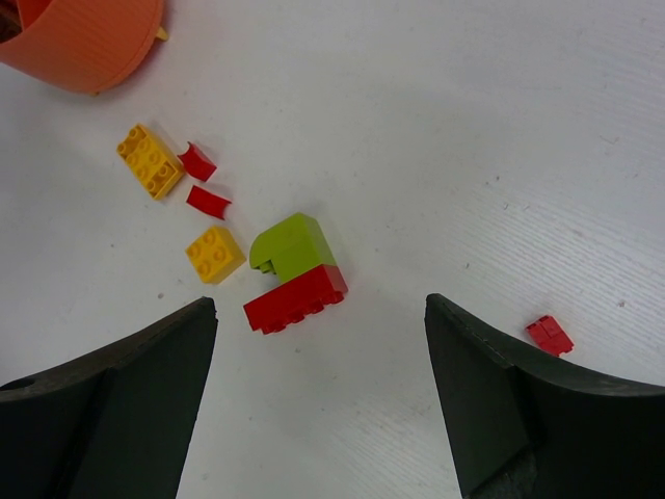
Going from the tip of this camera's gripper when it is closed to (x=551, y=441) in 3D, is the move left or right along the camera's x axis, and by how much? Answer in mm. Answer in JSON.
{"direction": "right", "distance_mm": 39}

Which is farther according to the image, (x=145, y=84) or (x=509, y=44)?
(x=145, y=84)

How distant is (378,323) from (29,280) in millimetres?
341

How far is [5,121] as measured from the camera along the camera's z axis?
16.56 inches

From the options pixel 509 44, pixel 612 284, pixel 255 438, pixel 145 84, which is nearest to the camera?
pixel 612 284

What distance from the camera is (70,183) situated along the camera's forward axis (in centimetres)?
38.2

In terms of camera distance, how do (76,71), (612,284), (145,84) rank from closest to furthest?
1. (612,284)
2. (76,71)
3. (145,84)

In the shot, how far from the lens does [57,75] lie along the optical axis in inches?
13.12

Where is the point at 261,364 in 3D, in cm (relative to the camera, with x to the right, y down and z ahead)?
(-5.4, 8.2, 30.1)

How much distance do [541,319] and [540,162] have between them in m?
0.096

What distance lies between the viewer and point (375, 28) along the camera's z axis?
29.7cm

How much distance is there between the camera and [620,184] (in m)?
0.237

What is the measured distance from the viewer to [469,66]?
27.2 centimetres

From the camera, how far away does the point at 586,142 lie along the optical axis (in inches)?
9.66

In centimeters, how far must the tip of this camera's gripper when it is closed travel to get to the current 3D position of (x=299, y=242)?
12.2

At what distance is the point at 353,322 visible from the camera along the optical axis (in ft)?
0.923

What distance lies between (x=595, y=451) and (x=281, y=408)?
262 millimetres

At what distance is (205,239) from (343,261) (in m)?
0.105

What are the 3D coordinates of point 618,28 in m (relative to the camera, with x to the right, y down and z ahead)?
(0.172, -0.135, 0.246)

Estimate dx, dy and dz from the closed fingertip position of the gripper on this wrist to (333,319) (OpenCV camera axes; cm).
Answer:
(0.4, 2.7, 13.7)

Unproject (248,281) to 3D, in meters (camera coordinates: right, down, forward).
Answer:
(-0.065, 0.022, 0.310)

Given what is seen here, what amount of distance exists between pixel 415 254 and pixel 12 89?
44.8 cm

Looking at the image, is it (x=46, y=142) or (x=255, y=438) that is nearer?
(x=255, y=438)

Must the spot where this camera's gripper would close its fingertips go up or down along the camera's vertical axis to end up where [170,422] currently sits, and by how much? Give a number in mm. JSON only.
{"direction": "down", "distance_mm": 26}

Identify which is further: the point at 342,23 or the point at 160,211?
the point at 160,211

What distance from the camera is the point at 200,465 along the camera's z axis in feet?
1.016

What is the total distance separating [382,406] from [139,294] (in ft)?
0.719
